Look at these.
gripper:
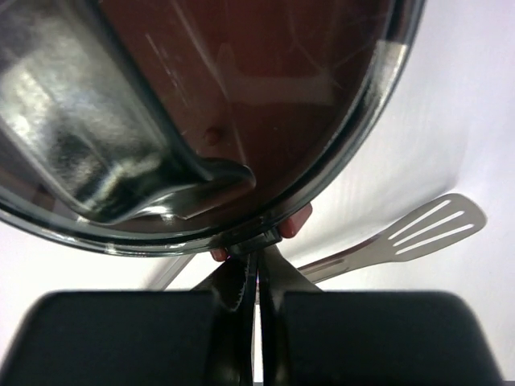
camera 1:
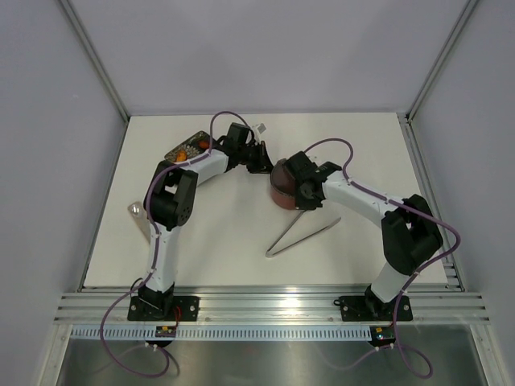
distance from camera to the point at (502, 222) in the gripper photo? 0.214 metres
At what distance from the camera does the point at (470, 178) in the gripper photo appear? 0.200 metres
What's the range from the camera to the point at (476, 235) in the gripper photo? 0.220 metres
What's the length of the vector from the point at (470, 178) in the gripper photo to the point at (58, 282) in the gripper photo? 0.312 metres
